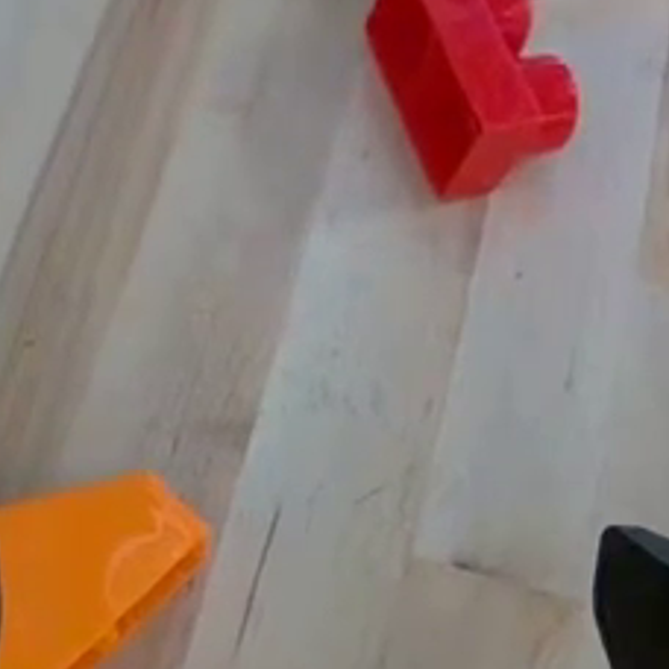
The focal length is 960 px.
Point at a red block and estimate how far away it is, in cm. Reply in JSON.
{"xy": [485, 101], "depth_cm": 24.6}
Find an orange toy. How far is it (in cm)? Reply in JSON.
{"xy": [101, 547], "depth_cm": 20.2}
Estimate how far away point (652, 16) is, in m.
0.30
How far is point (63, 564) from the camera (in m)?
0.20
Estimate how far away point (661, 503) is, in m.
0.24
